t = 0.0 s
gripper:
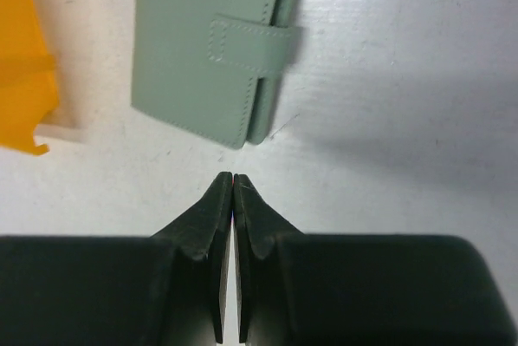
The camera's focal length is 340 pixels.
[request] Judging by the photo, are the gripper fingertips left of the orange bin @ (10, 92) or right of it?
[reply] right
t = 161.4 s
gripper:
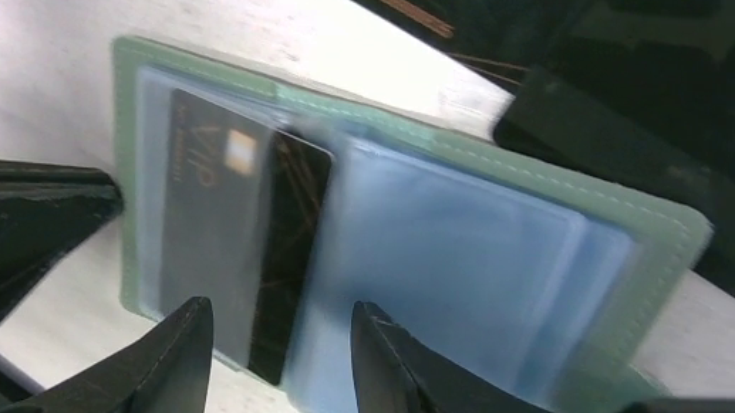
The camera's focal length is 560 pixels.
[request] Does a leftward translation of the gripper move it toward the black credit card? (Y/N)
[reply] Y
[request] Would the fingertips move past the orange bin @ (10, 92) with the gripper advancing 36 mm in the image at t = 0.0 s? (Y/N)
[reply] N
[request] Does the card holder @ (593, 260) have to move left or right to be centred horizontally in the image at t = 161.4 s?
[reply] left
